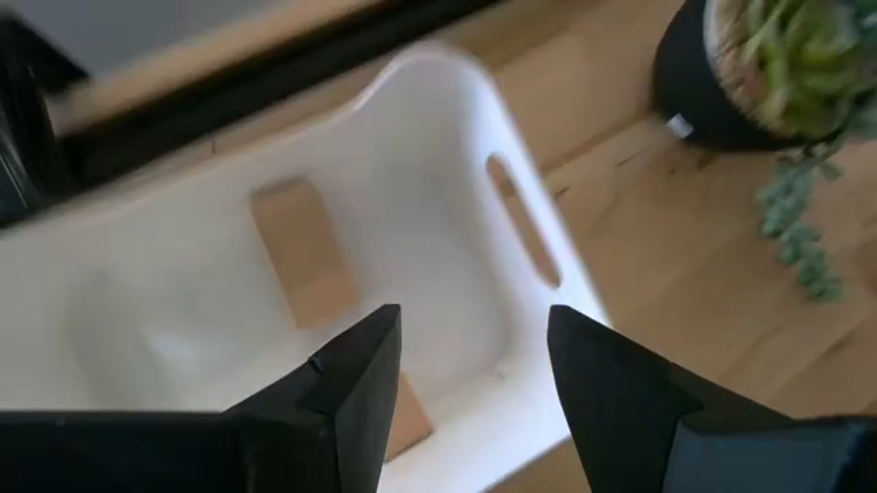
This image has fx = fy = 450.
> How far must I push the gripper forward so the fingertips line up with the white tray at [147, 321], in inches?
about 3 in
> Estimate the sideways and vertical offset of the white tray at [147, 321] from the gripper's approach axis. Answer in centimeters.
left by 14 cm and down by 4 cm
